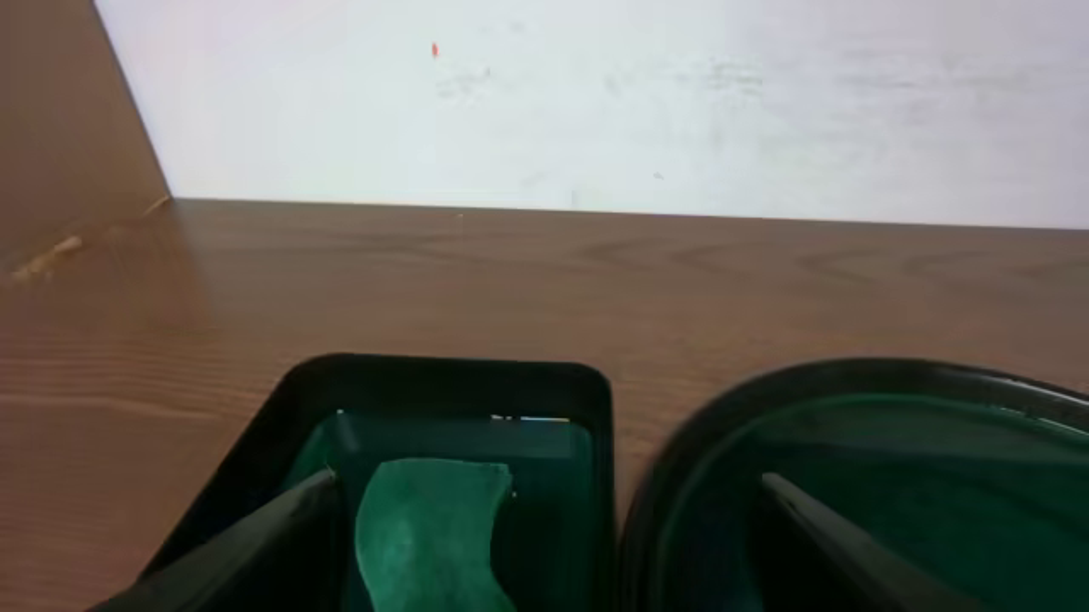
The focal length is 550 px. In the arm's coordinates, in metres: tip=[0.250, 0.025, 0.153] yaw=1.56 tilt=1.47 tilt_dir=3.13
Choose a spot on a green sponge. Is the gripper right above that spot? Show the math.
Green sponge: pixel (433, 498)
Spot straight below the gripper: below the image
Offset right in the image ~ -0.052 m
Offset up in the image ~ 0.105 m
Image right, in the arm's axes = (cos(yaw), sin(yaw)) = (cos(1.56), sin(1.56)) = (0.011, 1.000)
Image up, in the arm's axes = (-sin(yaw), cos(yaw)) = (-1.000, 0.011)
Move = offset right * image right + offset up * image up = -0.052 * (0.011, 1.000) + 0.105 * (-1.000, 0.011) = (-0.106, -0.051) m
Goal = tip + move = (0.250, 0.025) + (-0.106, -0.051) = (0.144, -0.026) m
Distance to move = sqrt((-0.106)**2 + (-0.051)**2) = 0.118 m
Lined up (within 0.02 m)? 0.118 >= 0.02, so no
